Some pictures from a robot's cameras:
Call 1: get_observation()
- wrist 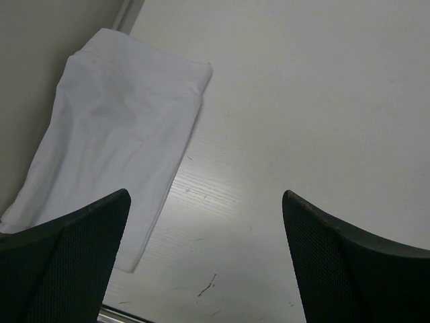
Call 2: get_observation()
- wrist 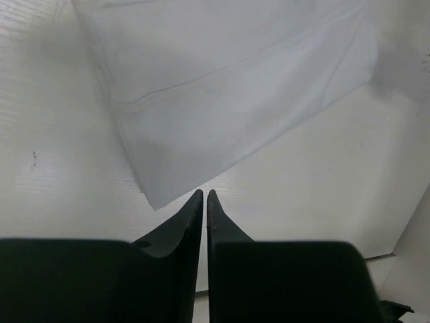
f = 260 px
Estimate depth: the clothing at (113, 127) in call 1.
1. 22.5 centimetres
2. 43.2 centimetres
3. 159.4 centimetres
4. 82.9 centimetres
2. 43.2 centimetres
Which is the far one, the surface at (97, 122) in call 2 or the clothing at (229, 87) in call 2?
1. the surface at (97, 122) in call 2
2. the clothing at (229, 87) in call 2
2. the clothing at (229, 87) in call 2
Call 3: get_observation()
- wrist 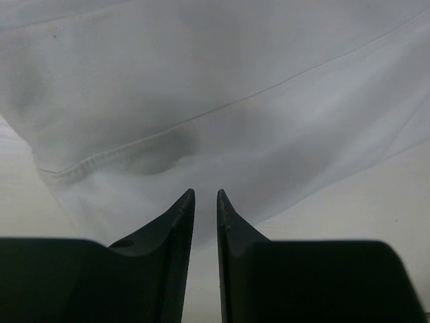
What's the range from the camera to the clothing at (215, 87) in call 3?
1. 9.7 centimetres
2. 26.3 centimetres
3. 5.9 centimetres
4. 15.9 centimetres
4. 15.9 centimetres
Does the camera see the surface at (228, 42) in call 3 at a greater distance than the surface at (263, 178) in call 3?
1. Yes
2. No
2. No
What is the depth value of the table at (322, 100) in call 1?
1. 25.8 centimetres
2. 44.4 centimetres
2. 44.4 centimetres
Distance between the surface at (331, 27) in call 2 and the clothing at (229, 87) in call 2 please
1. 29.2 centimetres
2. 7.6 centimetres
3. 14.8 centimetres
3. 14.8 centimetres
